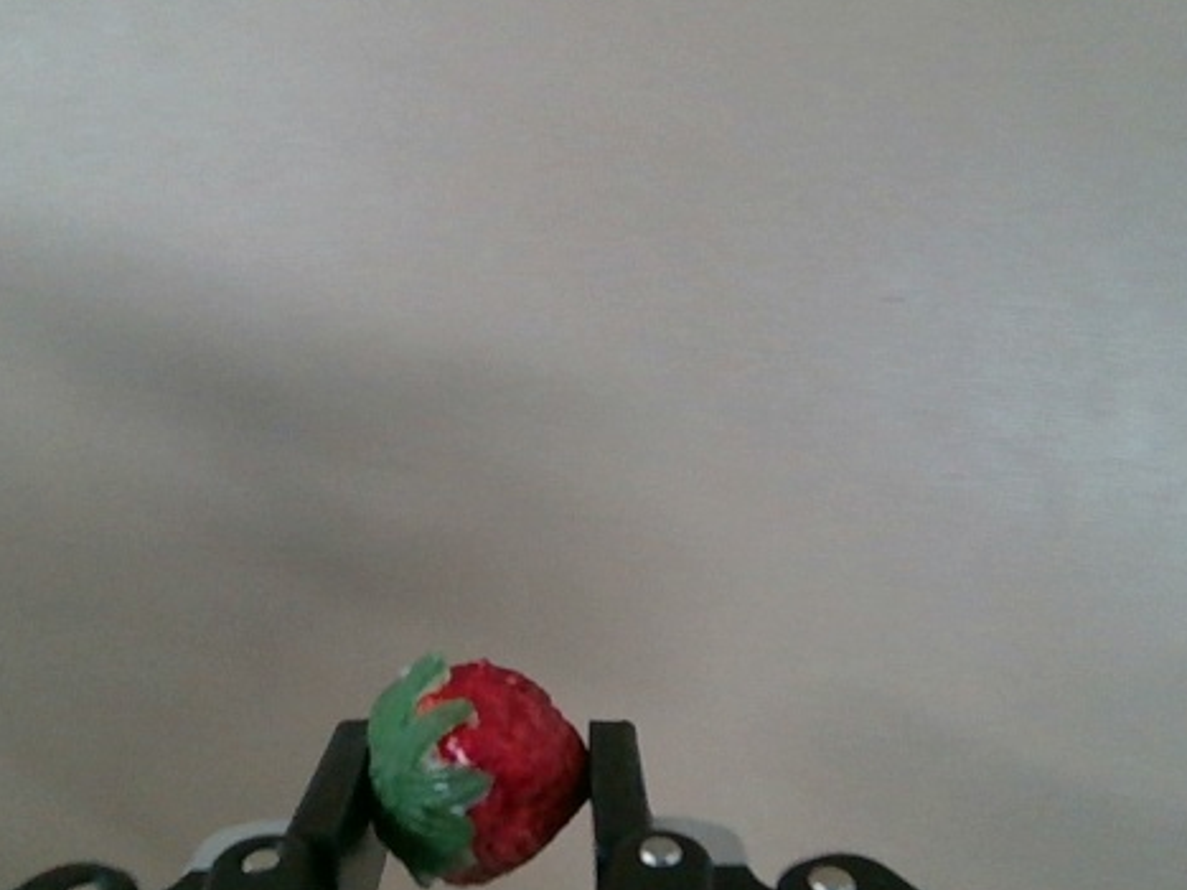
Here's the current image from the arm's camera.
Operator: Quick check: the red strawberry wider than 20mm? True or false?
Robot: True
Operator: From the camera, how far is the red strawberry (mm)? No need to be exact.
Robot: Around 137mm
